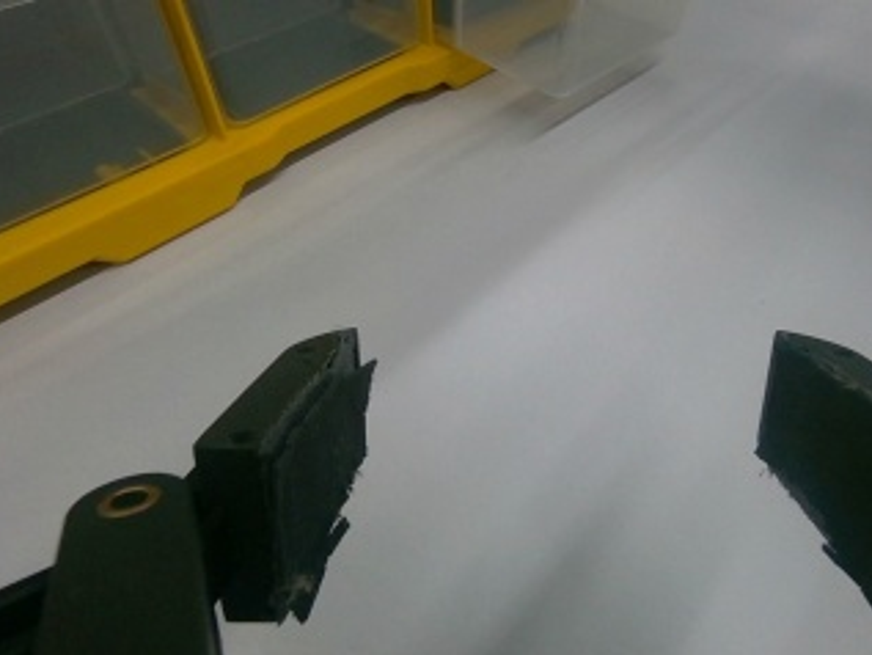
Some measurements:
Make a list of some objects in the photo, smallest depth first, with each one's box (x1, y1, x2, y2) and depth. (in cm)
clear plastic drawer: [187, 0, 418, 121], 25.0 cm
clear plastic drawer: [454, 0, 688, 96], 27.5 cm

